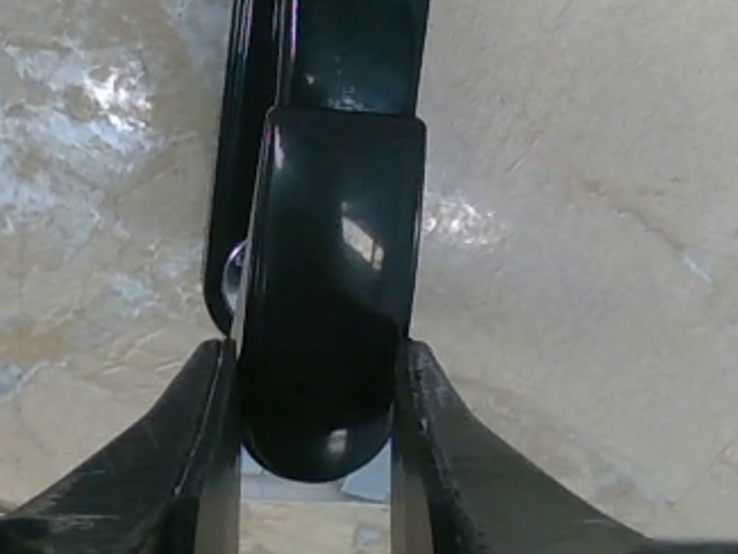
Behind the spot at (178, 425), at a greater camera distance, sits the spot at (162, 332), by 10.8 cm.
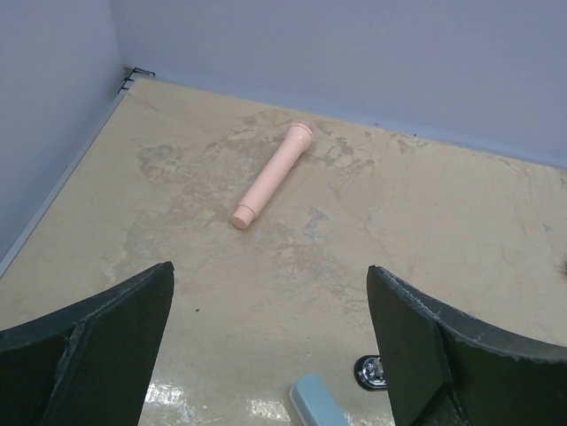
Behind the spot at (516, 262), at a greater camera distance, sits the spot at (538, 185), by 13.1 cm.
